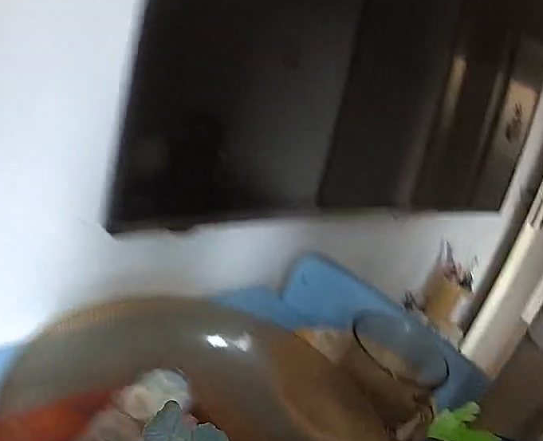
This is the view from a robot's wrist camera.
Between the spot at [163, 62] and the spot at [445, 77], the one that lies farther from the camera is the spot at [445, 77].
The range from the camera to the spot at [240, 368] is 393 mm.
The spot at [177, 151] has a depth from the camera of 306 mm.
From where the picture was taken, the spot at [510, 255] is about 1636 mm away.
